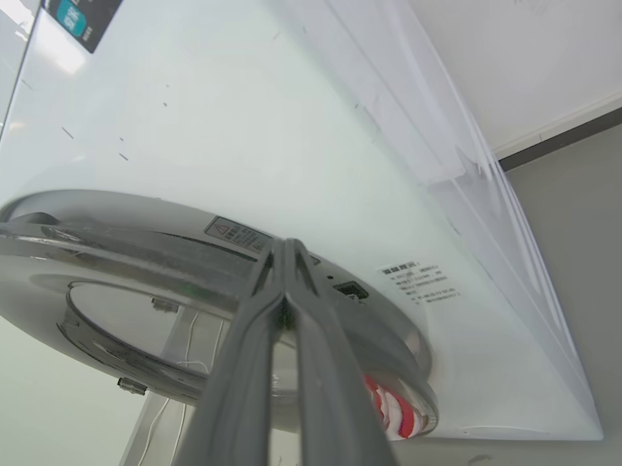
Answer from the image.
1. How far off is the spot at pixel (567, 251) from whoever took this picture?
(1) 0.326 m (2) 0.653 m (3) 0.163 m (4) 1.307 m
2
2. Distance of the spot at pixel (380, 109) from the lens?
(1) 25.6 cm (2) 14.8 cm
2
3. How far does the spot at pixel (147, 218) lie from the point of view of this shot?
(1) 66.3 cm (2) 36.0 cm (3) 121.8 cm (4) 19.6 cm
4
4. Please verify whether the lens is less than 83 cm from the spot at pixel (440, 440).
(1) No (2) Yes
2
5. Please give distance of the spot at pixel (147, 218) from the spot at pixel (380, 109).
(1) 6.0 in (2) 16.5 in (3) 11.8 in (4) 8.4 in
1
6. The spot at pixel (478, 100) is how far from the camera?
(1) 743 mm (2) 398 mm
1
